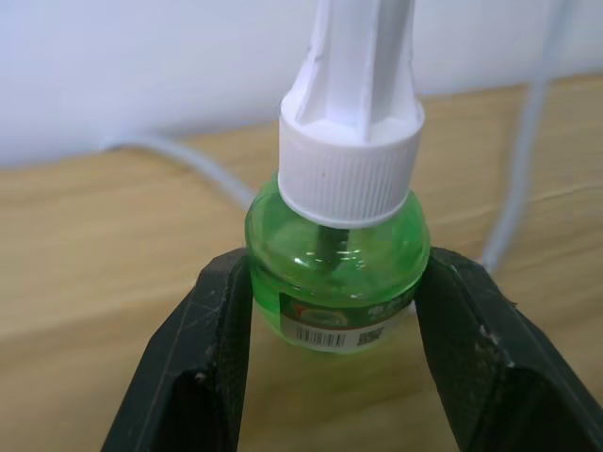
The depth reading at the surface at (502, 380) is 5.9 centimetres.
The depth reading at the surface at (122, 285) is 12.7 centimetres.
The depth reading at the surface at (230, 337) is 6.7 centimetres.
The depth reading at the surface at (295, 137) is 6.2 centimetres.
